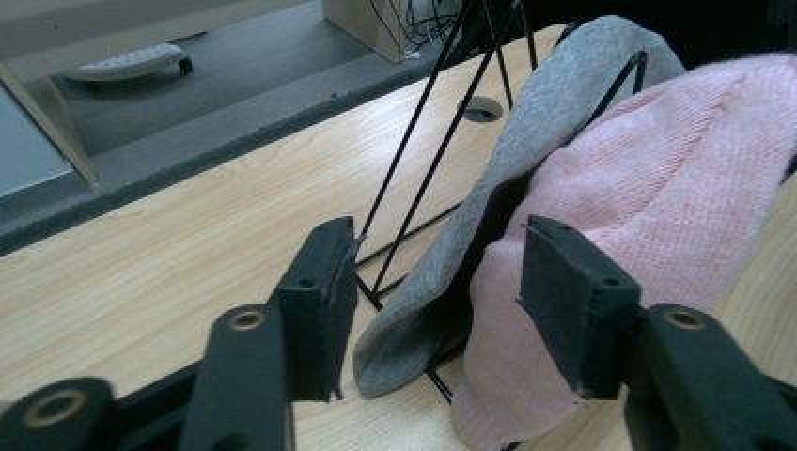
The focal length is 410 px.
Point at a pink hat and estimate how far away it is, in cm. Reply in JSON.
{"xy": [662, 183], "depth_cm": 11.8}
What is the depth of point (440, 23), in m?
1.865
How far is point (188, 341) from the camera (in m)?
0.270
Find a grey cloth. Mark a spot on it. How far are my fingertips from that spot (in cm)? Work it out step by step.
Where the fingertips would meet: at (433, 252), depth ≈ 11.4 cm
Grey cloth: at (566, 89), depth ≈ 15.3 cm
Ahead = object depth − fingertip depth = 15.3 − 11.4 = 3.9 cm
Right of the fingertips ≈ 5.4 cm
Down from the fingertips ≈ -5.9 cm
Straight-line distance = √(ahead² + right² + down²) = √(3.9² + 5.4² + (-5.9)²) = 8.9 cm
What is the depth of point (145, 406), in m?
0.063
